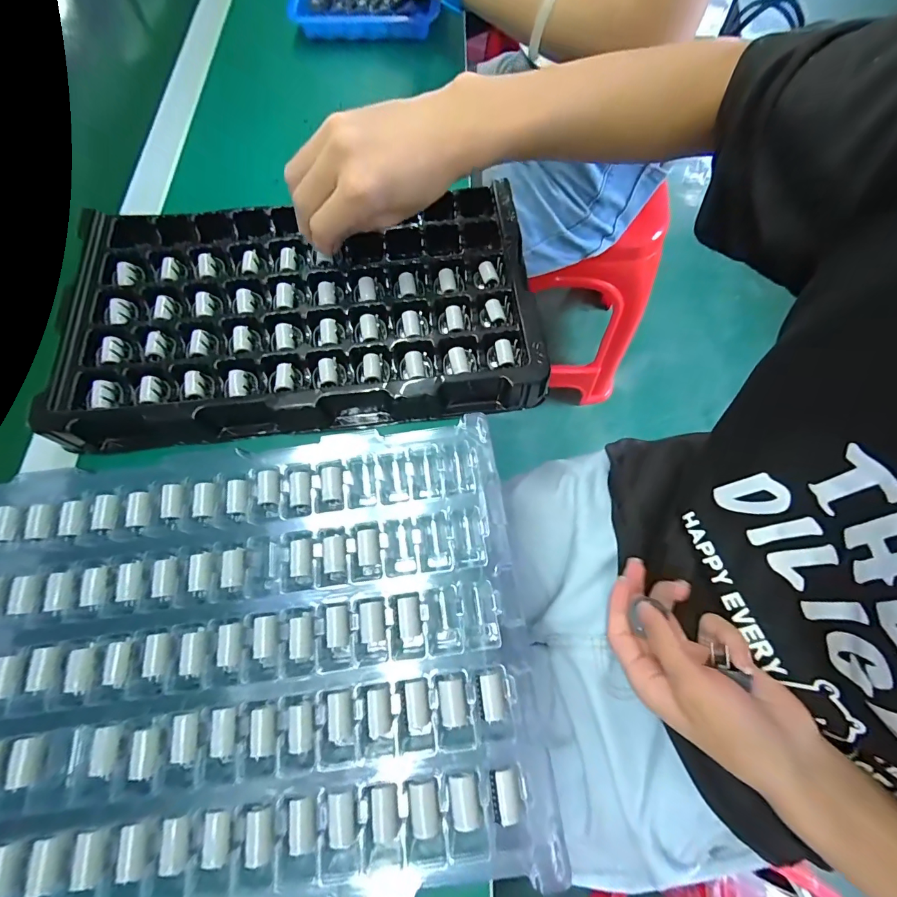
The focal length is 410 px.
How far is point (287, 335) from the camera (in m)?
0.312
